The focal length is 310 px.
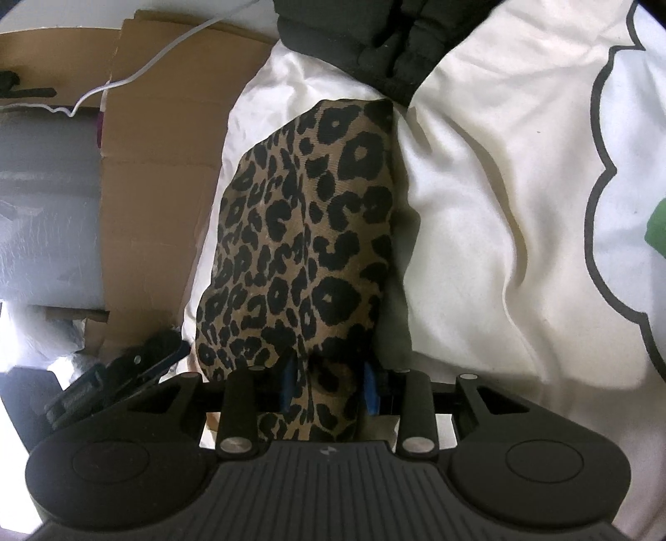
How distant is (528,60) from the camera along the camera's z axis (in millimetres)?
86

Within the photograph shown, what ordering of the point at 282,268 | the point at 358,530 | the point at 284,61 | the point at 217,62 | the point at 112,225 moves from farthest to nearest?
the point at 112,225 → the point at 217,62 → the point at 284,61 → the point at 282,268 → the point at 358,530

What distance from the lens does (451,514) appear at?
0.127 ft

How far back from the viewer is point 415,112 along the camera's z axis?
0.449 feet

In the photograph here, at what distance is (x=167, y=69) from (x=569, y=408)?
0.50 m

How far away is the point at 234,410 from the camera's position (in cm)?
7.0

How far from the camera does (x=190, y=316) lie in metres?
0.54

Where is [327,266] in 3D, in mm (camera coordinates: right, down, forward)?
(-5, -9, 129)

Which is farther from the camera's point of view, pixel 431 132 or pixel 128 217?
pixel 128 217

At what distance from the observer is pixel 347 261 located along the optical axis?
0.414ft

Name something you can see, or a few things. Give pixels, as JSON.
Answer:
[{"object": "white cable", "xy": [137, 75]}]

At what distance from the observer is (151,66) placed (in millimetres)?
271

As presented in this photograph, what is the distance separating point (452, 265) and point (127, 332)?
100.1 cm

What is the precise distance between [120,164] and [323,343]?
1.612ft

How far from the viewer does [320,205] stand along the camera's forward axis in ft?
0.44

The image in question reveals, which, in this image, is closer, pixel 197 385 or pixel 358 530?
pixel 358 530

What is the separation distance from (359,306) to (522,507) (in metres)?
0.10

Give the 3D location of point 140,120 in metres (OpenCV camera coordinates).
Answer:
(-0.289, -0.245, 0.336)
